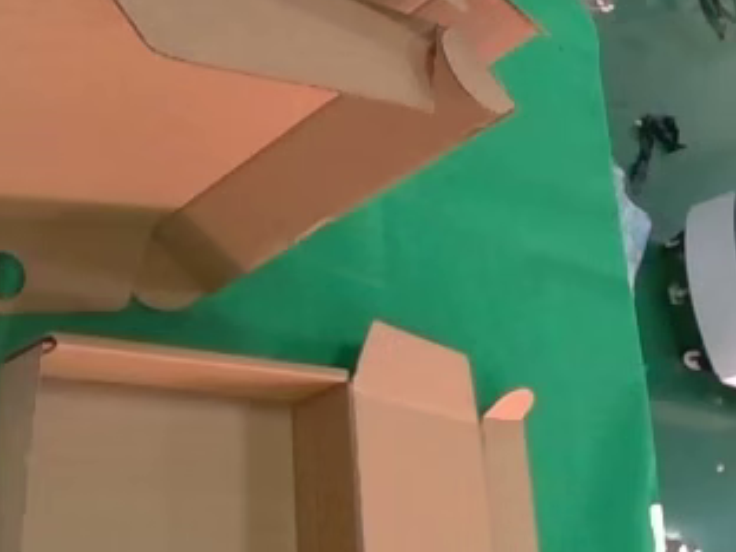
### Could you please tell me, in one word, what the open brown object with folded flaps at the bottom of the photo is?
Box

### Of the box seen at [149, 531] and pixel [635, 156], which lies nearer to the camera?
box seen at [149, 531]

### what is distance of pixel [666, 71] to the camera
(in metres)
3.100

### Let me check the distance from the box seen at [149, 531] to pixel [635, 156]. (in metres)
2.470

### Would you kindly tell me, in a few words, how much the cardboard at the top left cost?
Can't tell from the photo.

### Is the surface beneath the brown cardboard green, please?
Yes, the surface beneath the cardboard is green.

